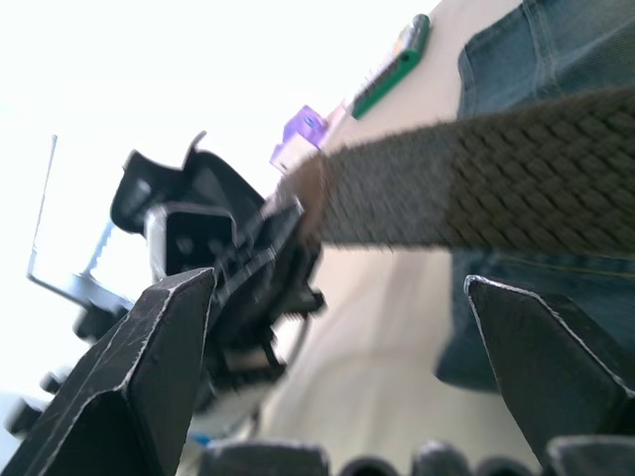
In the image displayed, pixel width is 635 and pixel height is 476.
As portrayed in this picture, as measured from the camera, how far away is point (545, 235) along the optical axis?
76mm

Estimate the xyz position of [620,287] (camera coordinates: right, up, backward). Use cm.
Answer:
(9.7, -1.5, -12.4)

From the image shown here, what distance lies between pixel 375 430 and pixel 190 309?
0.554ft

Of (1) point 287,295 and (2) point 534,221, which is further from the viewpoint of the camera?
(1) point 287,295

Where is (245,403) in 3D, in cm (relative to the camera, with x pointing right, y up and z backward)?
(-3.3, -7.4, -17.7)

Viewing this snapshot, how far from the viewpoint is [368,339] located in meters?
0.268

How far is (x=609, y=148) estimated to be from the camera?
0.070 meters

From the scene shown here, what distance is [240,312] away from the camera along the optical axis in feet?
0.486

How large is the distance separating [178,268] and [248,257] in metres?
0.077

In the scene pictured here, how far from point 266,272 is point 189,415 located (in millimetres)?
62

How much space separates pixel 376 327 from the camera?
0.268m

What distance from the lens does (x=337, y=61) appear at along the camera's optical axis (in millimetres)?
944

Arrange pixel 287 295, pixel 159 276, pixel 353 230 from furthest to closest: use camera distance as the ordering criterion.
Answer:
1. pixel 159 276
2. pixel 287 295
3. pixel 353 230

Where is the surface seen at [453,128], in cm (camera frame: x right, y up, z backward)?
(3.1, 2.6, -8.9)

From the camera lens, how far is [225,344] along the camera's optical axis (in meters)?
0.157

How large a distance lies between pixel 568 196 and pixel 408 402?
160mm

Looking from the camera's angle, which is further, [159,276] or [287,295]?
[159,276]

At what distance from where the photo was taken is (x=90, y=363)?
0.200 ft

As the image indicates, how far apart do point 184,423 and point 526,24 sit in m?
0.377

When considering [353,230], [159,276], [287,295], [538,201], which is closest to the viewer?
[538,201]

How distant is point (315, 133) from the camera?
769 mm

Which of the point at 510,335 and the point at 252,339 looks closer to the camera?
the point at 510,335

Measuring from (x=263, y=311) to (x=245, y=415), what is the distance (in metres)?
0.071
